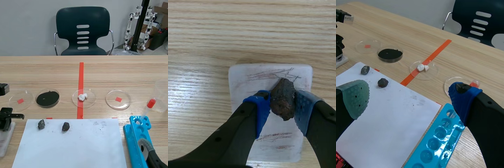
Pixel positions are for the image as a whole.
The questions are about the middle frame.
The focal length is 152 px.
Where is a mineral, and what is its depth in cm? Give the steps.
Location: (282, 99)
Edges: (270, 98), (294, 100)
Size in the image = √((294 − 270)² + (100 − 98)²) = 24 px
Actual size ≈ 2.0 cm
Distance from the camera = focal length × actual size ÷ size in the image = 152 × 2.0 ÷ 24 = 12.7 cm
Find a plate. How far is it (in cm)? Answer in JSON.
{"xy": [241, 81], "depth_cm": 11.2}
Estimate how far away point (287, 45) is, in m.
0.111
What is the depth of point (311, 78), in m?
0.110
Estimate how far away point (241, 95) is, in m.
0.118
